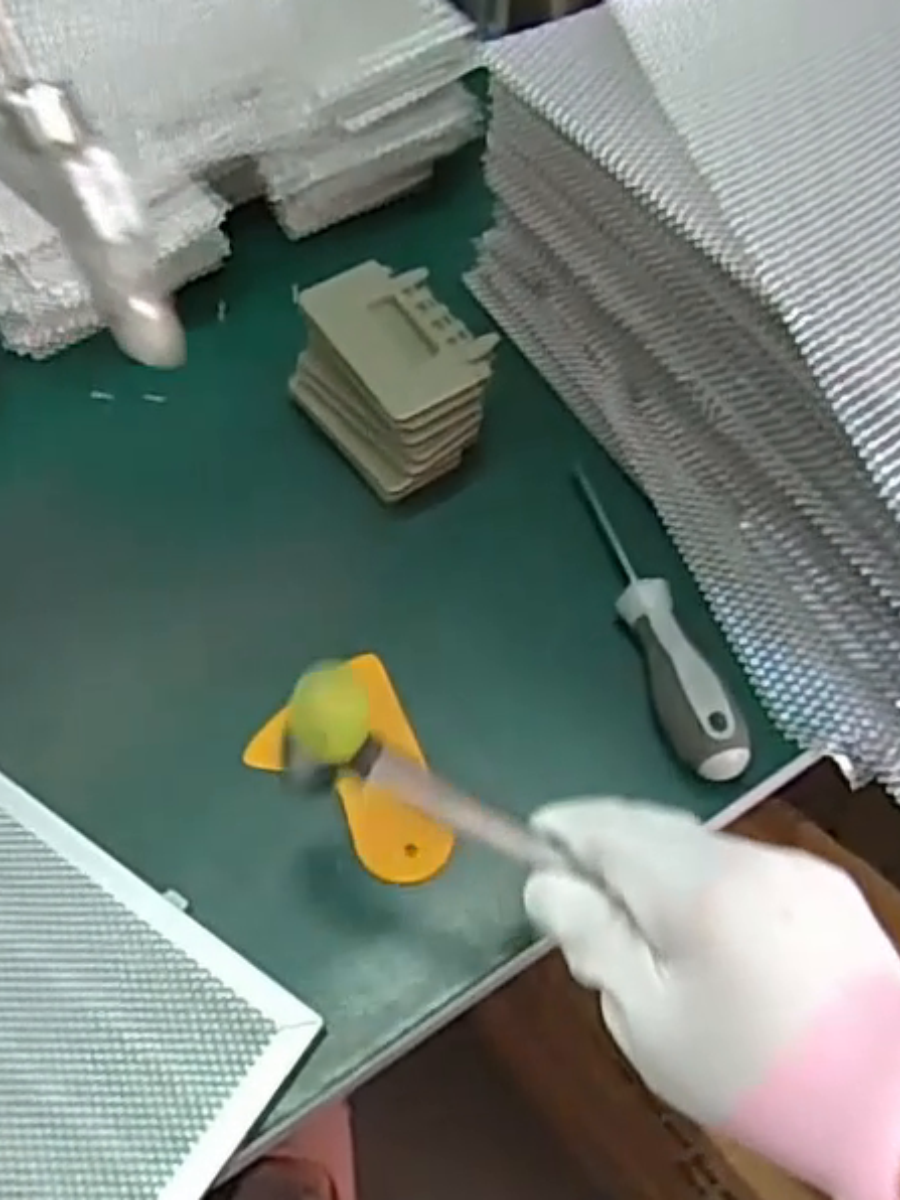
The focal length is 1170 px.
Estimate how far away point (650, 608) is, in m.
0.464
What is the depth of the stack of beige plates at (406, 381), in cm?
52.1
